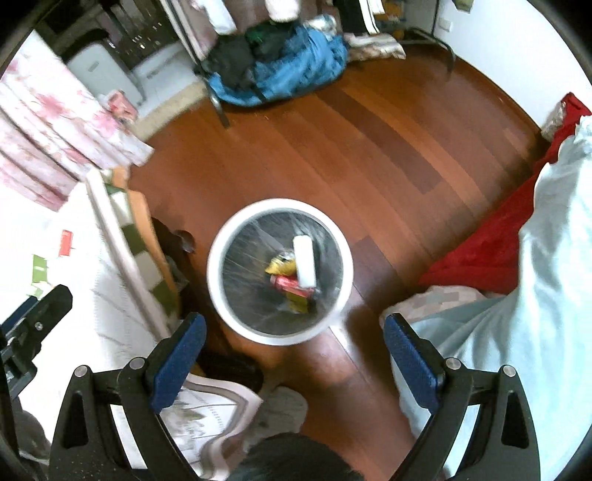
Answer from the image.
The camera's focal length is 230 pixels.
How do I get the yellow wrapper at (281,265) to the location of the red can at (287,283)? Answer in camera directions: left/right, up/down, forward/back. A rough figure will do.

Right: 1 centimeter, down: 5 centimeters, back: 0 centimeters

Is the white round trash bin at (222,296) under 20 centimeters wide? True or false?

False

So if the yellow wrapper at (281,265) were to go to where the white round trash bin at (222,296) is, what's that move in the camera's left/right, up/down and forward/back? A rough figure will do.

Left: 10 centimeters, down: 5 centimeters, back: 17 centimeters

